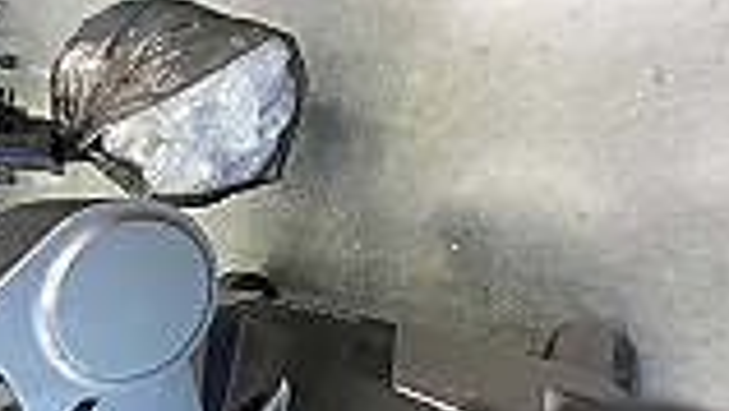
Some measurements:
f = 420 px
* **measured depth of the translucent trash bag near (191, 113):** 472 millimeters
* **pixel (615, 90) camera distance:** 474 millimeters
* **depth offset pixel (463, 182) relative to pixel (362, 367):** 196 millimeters
* **camera range to pixel (302, 11):** 754 millimeters
* **pixel (57, 385) vs pixel (168, 48) nearer:** pixel (57, 385)
* **distance from pixel (168, 48) to the translucent trash bag near (191, 113):** 85 millimeters
* **pixel (491, 177) distance from lens:** 558 millimeters
